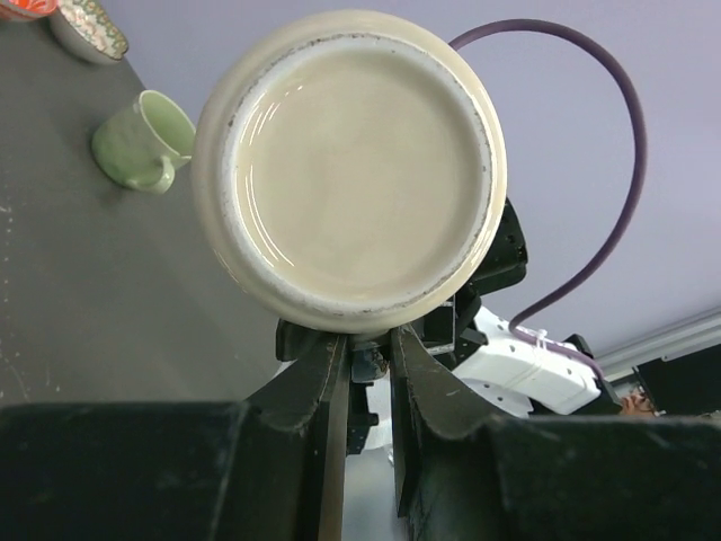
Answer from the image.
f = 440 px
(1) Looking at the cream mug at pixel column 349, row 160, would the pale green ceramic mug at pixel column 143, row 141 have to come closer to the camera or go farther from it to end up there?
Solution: Closer
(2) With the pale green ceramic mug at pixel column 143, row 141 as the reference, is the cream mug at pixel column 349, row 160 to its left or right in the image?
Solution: Right
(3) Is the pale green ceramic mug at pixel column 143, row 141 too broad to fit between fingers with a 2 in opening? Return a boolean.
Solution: True
